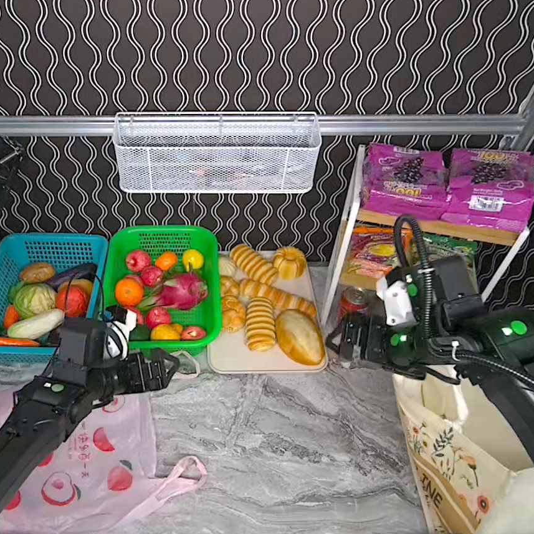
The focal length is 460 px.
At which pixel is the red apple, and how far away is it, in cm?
(138, 261), 117.4 cm
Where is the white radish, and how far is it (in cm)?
(47, 321), 102.7 cm
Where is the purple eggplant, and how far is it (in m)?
(87, 270), 1.160 m
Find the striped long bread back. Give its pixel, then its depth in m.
(253, 263), 1.176 m
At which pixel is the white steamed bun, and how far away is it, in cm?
(227, 263), 117.9 cm
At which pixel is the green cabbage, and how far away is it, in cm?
(28, 301), 104.4 cm
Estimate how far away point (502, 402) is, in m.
0.465
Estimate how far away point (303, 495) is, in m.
0.863
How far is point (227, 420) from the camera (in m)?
0.956
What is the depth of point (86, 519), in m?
0.809
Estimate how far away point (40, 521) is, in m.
0.801
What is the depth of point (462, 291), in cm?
52.4
